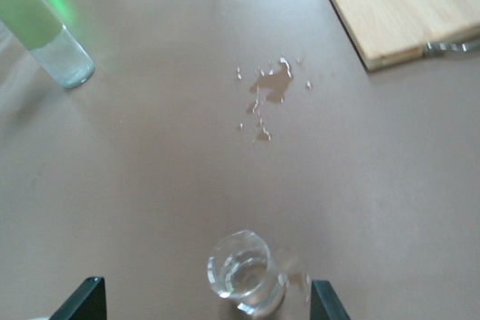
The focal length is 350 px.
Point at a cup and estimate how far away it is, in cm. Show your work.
Pixel: (245, 275)
Endpoints: (223, 238), (266, 315)
Size in pixels = √((266 - 223)² + (315 - 238)²) = 88 px
Physical size ≈ 8.0 cm
Distance = focal length × physical size / size in pixels = 350 × 8.0 / 88 = 31.8 cm
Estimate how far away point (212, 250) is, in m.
0.334
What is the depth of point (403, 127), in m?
0.347
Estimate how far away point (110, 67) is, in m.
0.605
